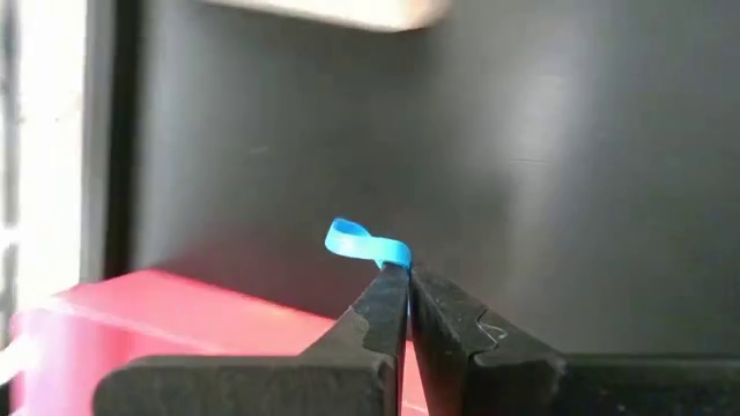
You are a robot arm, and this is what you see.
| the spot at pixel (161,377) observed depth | 3.5 cm |
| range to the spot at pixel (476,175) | 21.1 cm |
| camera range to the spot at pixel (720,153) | 19.0 cm |
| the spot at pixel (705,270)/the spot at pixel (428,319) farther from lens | The spot at pixel (705,270) |
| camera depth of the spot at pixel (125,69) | 22.1 cm |
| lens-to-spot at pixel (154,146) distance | 23.8 cm |
